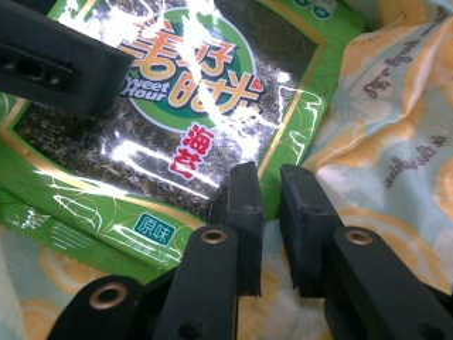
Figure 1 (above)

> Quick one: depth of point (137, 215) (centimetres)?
Around 12.2 cm.
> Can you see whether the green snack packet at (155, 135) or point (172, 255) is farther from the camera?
The green snack packet at (155, 135).
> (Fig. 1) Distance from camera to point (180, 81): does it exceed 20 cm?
No.
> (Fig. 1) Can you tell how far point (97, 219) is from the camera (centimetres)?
Around 12.1 cm.
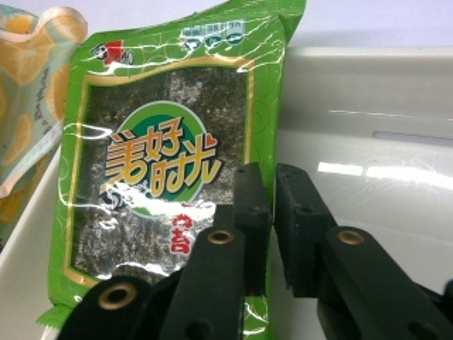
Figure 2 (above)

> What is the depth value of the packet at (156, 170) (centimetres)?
Around 13.3 cm.
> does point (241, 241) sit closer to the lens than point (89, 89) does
Yes.
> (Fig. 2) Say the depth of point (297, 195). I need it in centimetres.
Around 7.9 cm.
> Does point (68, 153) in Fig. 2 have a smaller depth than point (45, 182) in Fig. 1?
No.
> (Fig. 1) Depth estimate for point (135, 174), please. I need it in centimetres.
Around 12.7 cm.
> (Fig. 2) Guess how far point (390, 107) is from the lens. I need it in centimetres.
Around 13.1 cm.
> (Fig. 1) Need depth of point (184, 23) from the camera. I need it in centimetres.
Around 14.3 cm.
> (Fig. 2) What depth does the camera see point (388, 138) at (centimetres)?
Around 13.4 cm.
